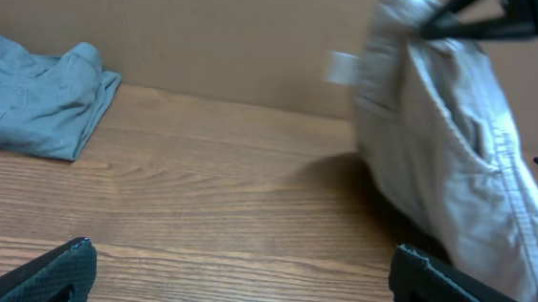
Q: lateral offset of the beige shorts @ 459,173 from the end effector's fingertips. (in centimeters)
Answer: 17.3 cm to the right
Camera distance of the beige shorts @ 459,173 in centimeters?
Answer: 24.9 cm
